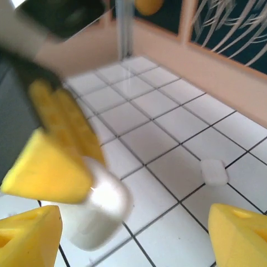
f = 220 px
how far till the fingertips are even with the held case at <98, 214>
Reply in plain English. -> Ignoring sideways offset, the held case at <98, 214> is ahead of the fingertips along the approach axis by 0.4 in.
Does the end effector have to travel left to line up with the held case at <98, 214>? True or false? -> True
